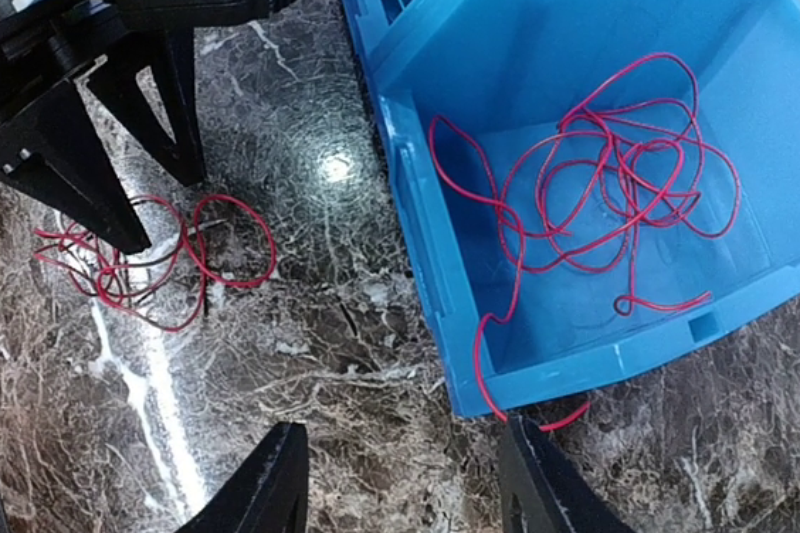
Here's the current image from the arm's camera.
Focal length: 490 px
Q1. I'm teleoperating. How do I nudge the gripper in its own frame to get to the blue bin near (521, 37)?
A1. Right by 50mm, up by 64mm, forward by 147mm.

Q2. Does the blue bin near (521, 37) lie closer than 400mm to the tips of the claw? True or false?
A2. True.

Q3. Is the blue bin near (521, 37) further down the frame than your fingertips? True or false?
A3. False.

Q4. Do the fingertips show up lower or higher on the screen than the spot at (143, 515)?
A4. Higher.

